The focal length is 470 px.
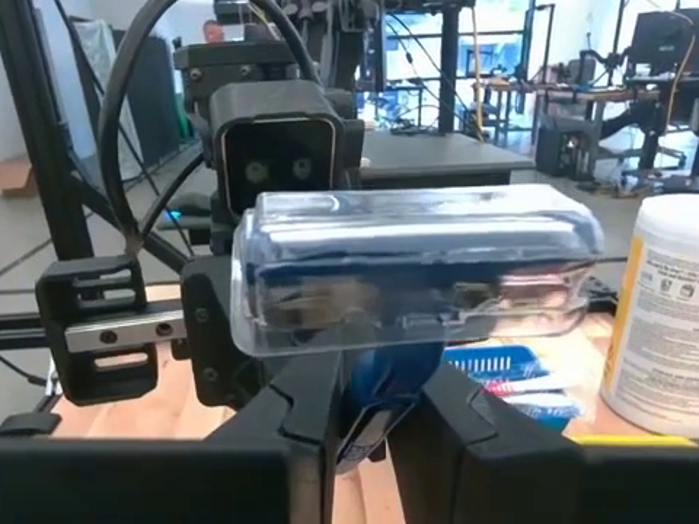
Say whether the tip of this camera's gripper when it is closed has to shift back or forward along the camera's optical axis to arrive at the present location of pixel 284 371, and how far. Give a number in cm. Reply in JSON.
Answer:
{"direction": "back", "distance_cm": 2.9}

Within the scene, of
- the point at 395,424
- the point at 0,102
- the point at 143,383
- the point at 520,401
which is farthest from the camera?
the point at 0,102

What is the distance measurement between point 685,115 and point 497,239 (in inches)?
192.14

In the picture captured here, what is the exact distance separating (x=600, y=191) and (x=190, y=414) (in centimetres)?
438.4

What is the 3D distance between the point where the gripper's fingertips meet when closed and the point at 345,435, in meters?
0.027

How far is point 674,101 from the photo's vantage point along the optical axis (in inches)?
152.62

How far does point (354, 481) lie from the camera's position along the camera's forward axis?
0.417 metres

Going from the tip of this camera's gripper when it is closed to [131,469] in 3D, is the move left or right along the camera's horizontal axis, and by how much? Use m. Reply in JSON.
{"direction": "left", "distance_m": 0.020}

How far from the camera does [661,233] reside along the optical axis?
42.4cm

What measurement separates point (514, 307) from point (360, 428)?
35mm

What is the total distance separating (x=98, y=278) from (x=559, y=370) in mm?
541

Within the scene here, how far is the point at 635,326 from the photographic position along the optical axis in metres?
0.459

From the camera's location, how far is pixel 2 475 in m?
0.033

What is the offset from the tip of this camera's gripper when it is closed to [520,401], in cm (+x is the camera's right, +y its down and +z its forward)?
(14.8, 10.6, 32.1)

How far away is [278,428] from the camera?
0.062 meters

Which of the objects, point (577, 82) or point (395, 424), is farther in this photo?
point (577, 82)

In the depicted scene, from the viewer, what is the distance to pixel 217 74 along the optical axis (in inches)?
8.81

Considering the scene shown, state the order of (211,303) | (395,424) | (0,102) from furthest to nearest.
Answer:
(0,102), (211,303), (395,424)

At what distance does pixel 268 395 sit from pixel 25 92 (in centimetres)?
59.4

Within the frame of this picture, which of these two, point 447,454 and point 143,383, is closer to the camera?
point 447,454

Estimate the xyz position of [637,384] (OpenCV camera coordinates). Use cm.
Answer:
(27.5, 11.8, 46.5)

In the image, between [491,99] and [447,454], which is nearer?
[447,454]

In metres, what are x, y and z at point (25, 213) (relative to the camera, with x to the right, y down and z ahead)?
(-2.995, -0.449, 4.178)

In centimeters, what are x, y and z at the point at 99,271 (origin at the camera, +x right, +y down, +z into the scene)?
(-8.7, 0.3, 16.0)

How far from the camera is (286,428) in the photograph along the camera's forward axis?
62 mm

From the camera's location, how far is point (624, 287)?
47.7 centimetres
